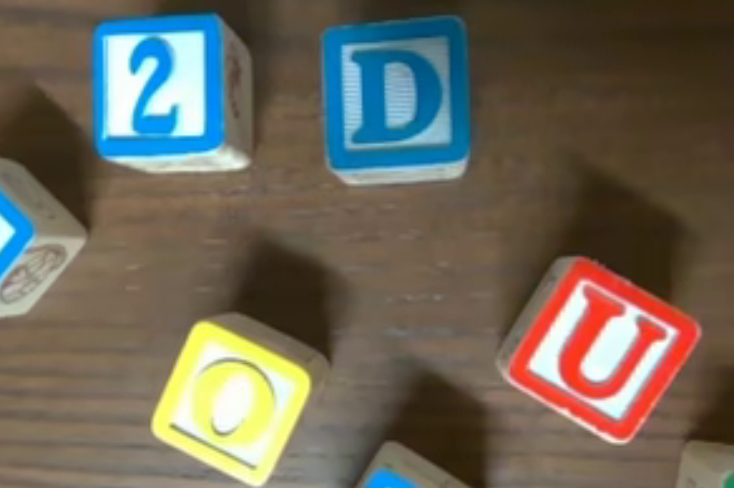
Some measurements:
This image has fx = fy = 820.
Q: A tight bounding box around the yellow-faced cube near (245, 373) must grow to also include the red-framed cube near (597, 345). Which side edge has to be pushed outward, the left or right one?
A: Right.
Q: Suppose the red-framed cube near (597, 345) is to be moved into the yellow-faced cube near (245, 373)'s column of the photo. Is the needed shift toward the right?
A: No.
